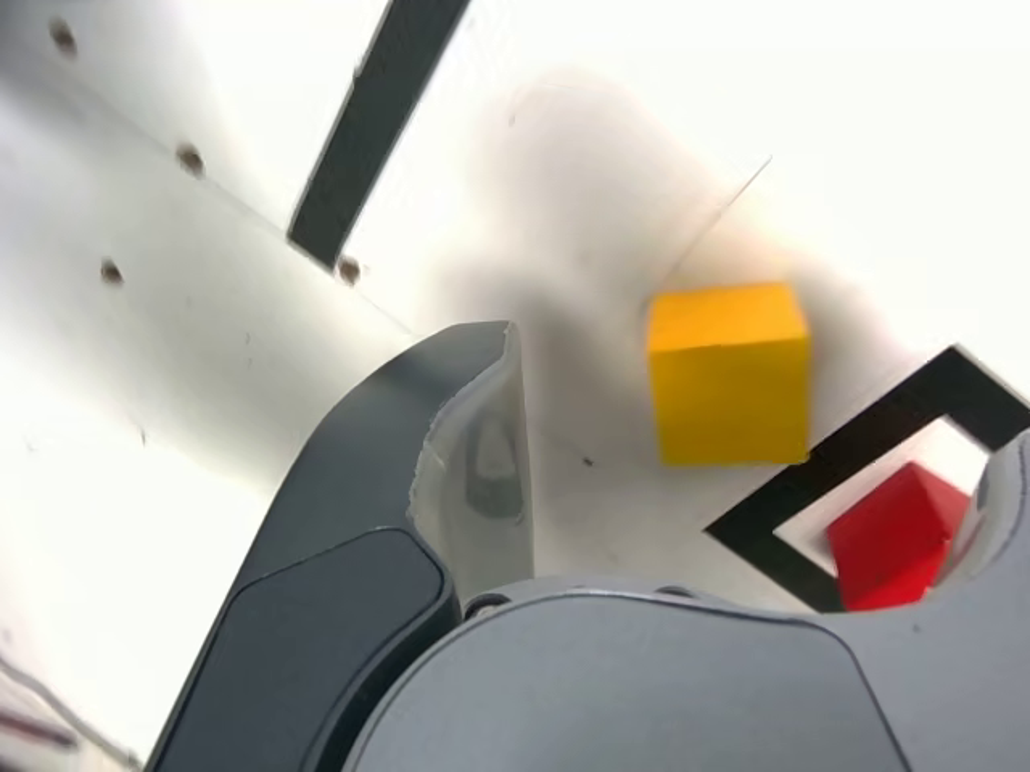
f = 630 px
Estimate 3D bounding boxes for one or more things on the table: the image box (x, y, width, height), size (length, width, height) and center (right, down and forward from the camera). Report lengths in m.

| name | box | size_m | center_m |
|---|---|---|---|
| yellow cube | [647, 283, 164, 182] | [0.040, 0.038, 0.041] | [0.062, -0.006, 0.185] |

